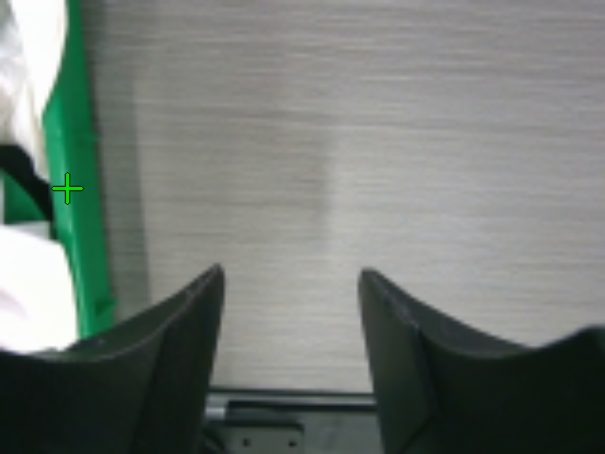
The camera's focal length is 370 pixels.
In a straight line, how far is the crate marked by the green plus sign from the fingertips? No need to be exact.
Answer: 16cm
